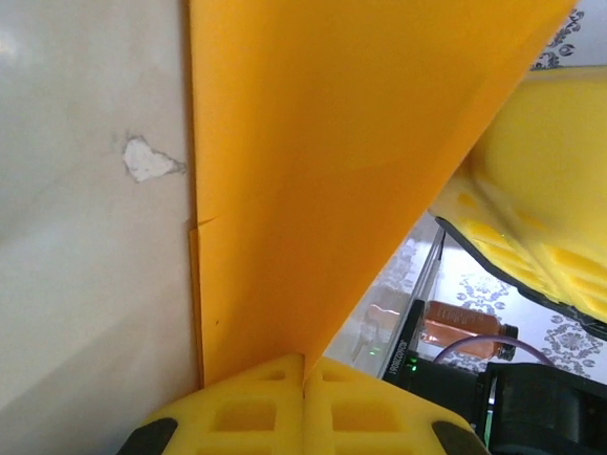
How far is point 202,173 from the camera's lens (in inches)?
2.48

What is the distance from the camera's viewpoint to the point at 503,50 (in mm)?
50

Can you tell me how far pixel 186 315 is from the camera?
0.232 feet

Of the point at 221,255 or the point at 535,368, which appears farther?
the point at 535,368

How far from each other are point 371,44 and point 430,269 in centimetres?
48.8

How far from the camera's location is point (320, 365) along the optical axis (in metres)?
0.084

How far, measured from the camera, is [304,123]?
0.062m

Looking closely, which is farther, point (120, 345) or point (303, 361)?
point (303, 361)

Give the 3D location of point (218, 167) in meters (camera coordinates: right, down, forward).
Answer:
(-0.013, -0.009, 0.064)

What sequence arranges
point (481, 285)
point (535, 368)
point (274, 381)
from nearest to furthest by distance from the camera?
1. point (274, 381)
2. point (535, 368)
3. point (481, 285)

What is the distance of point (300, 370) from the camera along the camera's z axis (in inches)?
3.21

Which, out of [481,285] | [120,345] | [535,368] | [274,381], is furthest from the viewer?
[481,285]

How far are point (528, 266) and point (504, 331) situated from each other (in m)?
0.460

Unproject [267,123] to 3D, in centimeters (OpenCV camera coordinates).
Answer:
(-0.5, -1.6, 6.2)

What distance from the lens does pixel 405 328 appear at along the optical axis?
381mm

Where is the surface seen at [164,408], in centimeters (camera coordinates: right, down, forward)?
(-2.3, 3.0, 6.8)

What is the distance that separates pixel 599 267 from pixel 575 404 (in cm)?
29.4

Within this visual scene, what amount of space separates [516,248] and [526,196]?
2.3 cm

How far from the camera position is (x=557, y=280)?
0.268 feet

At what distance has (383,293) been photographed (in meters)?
0.245

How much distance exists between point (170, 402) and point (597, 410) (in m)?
0.332
